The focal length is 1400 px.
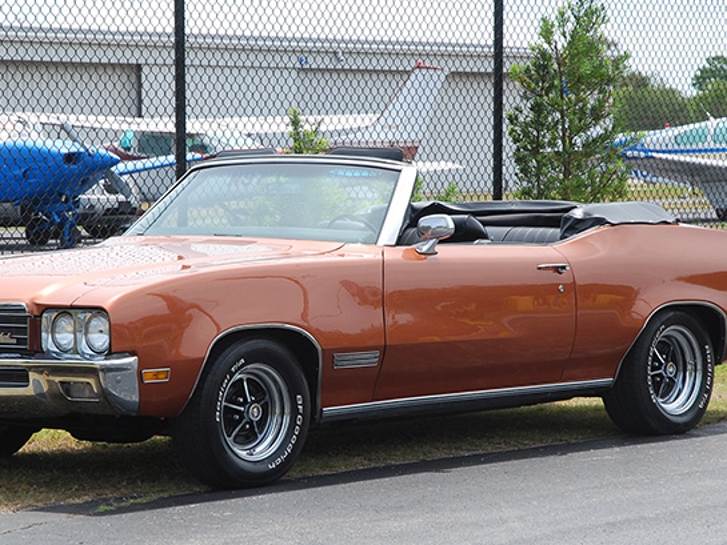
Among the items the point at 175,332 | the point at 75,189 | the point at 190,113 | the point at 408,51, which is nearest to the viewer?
the point at 175,332

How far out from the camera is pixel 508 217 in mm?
8501

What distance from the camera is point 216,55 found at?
661 inches

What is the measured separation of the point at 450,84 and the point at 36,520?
761 inches

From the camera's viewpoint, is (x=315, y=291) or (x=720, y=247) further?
(x=720, y=247)

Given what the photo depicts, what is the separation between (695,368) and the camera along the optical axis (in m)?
8.33

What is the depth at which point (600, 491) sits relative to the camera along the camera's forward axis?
6424 millimetres

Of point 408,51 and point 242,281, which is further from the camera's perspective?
point 408,51

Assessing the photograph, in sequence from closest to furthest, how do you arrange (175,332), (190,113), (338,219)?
(175,332) → (338,219) → (190,113)

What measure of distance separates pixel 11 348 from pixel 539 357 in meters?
2.86

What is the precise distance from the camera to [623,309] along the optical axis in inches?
307

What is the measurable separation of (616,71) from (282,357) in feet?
19.5

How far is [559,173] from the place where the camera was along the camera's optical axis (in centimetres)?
1143

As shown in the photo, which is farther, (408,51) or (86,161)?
(408,51)

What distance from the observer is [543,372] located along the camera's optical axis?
294 inches

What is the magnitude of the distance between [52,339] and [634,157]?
28.2 ft

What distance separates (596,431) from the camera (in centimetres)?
842

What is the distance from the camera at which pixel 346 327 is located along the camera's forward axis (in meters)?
6.57

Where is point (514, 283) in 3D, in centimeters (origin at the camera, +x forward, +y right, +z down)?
(726, 78, 6)

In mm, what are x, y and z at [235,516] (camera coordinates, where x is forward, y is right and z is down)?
(5792, -534, 1018)

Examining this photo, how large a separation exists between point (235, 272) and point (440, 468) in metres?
1.57

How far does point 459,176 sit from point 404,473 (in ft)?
30.0

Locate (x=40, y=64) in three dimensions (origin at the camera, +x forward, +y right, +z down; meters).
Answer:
(21.39, -4.97, -3.21)
